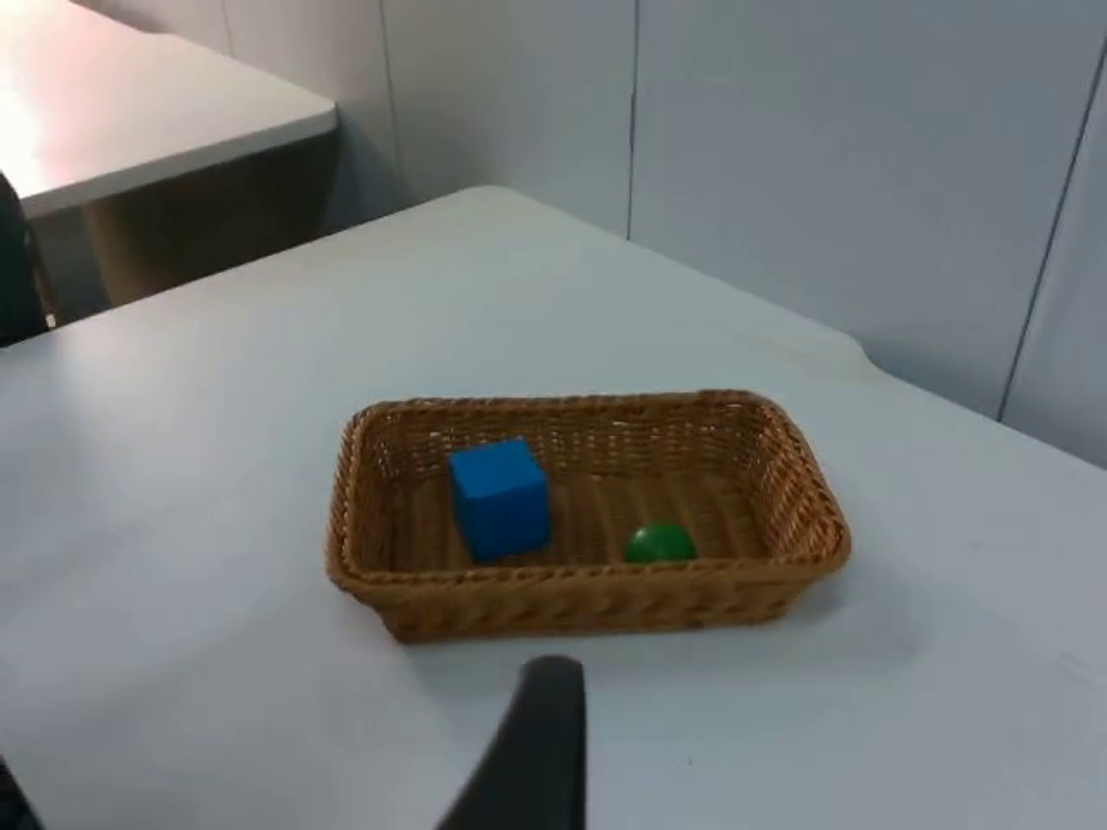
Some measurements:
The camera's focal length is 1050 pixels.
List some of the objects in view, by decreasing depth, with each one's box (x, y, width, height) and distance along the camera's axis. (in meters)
- brown wicker basket: [325, 391, 524, 251], 0.727 m
- blue cube: [450, 439, 100, 123], 0.627 m
- green ball: [624, 524, 73, 40], 0.613 m

